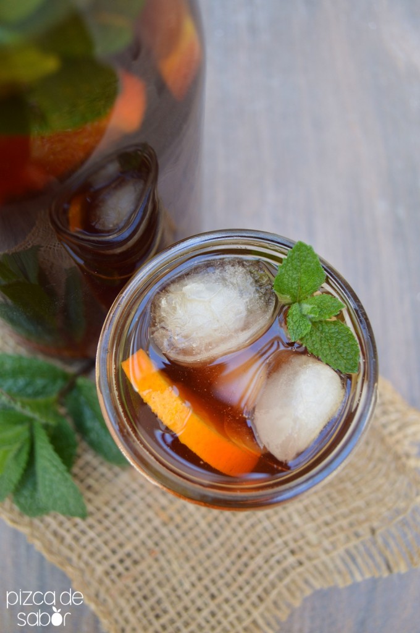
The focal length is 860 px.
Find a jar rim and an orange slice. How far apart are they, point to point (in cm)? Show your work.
Jar rim: pixel (236, 487), depth ≈ 24.6 cm
Orange slice: pixel (187, 418), depth ≈ 24.7 cm
Gap in the image plane ≈ 2.4 cm
Depth gap = 24.7 - 24.6 = 0.1 cm
Total distance = √(gap in the image plane² + depth gap²) = √(2.4² + 0.1²) = 2.4 cm
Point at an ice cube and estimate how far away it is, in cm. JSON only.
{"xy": [212, 310], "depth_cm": 25.1}
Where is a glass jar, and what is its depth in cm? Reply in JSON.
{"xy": [160, 439], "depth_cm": 25.0}
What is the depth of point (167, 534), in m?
0.30
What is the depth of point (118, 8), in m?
0.21
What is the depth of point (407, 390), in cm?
32.9
